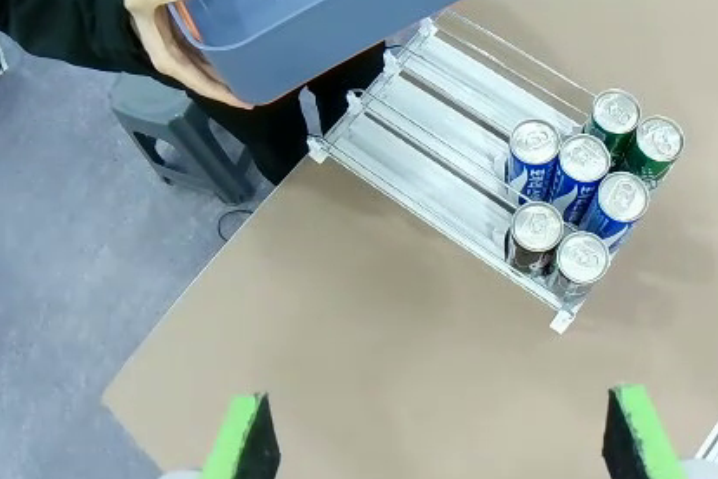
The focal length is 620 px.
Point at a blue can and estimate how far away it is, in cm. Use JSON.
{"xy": [583, 155], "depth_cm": 60.4}
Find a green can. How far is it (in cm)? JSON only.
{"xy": [652, 151], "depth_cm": 60.3}
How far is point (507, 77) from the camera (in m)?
0.80
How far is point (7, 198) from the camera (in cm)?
176.5
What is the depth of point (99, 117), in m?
1.85
